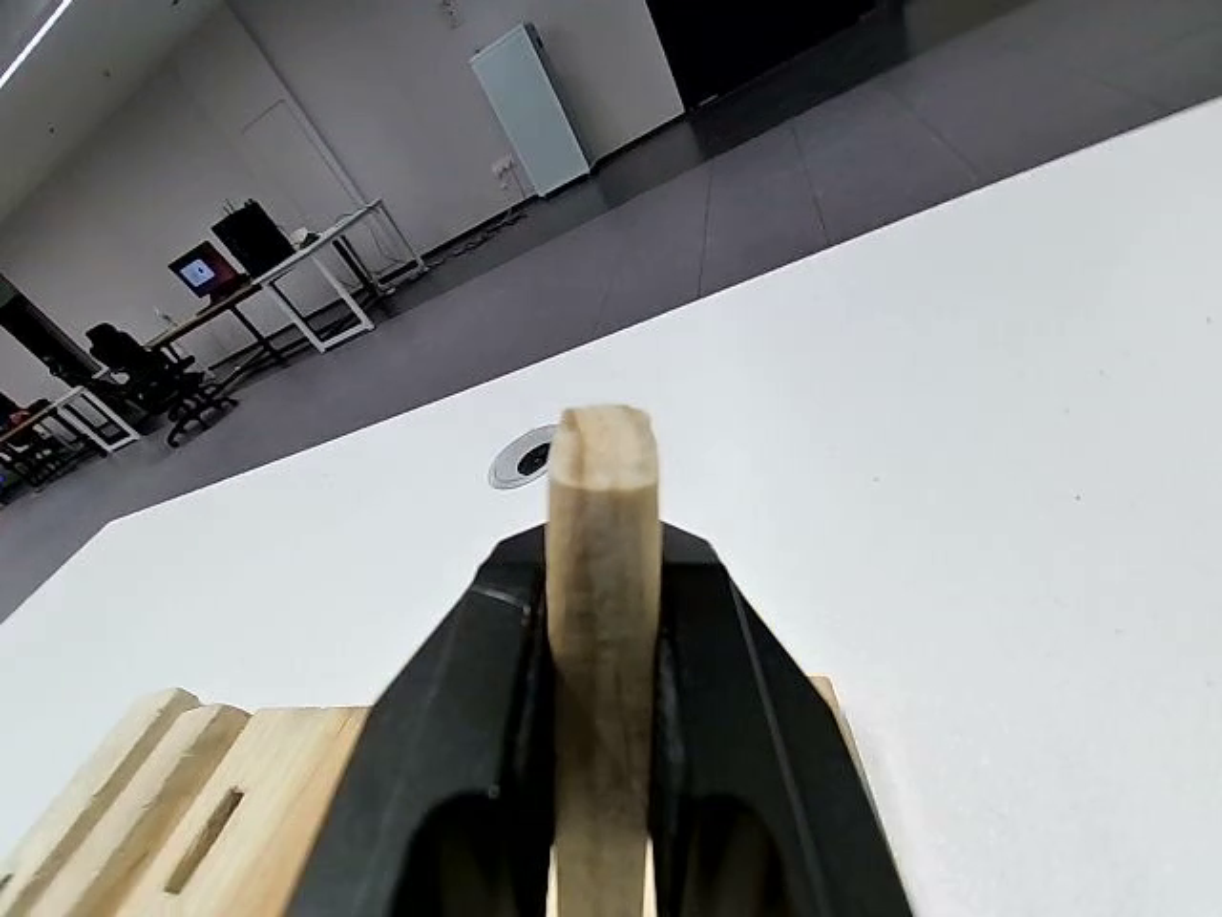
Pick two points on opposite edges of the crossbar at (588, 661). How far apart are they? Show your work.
True span ≈ 1.2 cm
Endpoints: (552, 661), (653, 661)
Span in the image = 653 − 552 = 101 px
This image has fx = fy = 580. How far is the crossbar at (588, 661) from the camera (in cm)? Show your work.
Depth = focal length × true span / span in the image = 580 × 1.2 / 101 = 6.9 cm
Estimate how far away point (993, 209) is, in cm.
32.1
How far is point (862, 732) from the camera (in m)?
0.156
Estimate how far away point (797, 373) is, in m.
0.293
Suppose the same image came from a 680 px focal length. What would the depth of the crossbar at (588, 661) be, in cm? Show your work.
Depth = focal length × true span / span in the image = 680 × 1.2 / 101 = 8.1 cm
